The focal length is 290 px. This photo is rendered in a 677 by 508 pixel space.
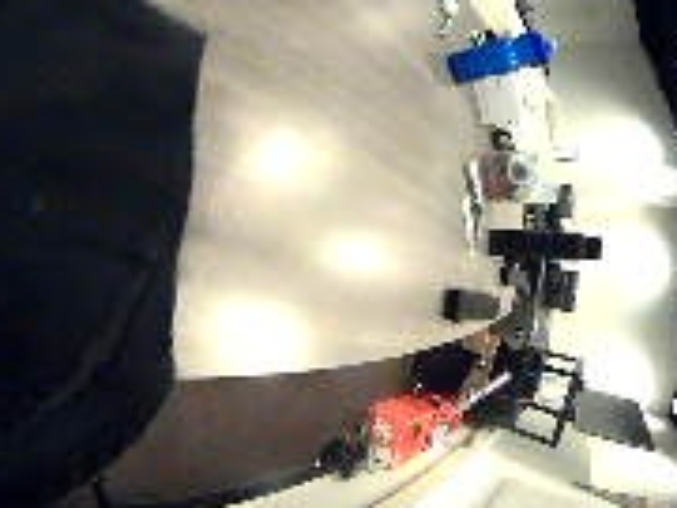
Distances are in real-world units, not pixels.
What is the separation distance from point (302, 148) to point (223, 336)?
0.18 meters

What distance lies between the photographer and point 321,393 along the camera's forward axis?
1.21 meters

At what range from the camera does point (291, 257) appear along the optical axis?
0.865 feet

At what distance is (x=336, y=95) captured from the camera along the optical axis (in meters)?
0.29

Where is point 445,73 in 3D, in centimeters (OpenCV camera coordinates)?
(20.4, -32.2, 46.7)

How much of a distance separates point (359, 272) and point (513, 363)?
6.641 ft

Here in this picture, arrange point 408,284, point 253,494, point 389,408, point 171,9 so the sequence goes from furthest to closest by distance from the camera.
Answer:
1. point 389,408
2. point 253,494
3. point 408,284
4. point 171,9

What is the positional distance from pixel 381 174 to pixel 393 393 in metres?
1.49

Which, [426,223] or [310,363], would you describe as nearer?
[310,363]

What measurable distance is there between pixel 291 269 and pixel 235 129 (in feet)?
0.43

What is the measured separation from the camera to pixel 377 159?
0.34m

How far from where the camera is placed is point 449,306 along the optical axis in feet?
1.67

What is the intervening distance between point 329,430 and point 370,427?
0.745 feet

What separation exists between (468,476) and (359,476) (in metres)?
0.55

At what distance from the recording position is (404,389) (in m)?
1.60

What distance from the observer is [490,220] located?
62.0 cm

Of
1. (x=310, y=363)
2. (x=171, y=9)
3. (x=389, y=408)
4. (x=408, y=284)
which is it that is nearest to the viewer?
(x=171, y=9)

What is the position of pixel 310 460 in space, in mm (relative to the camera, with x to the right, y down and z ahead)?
(-101, 1011, 1222)

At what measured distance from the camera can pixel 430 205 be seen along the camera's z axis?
43.3 centimetres

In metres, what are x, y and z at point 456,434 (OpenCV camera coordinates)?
(0.756, 1.073, 1.543)

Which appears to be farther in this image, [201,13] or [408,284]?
[408,284]

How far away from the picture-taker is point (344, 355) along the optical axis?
1.075ft
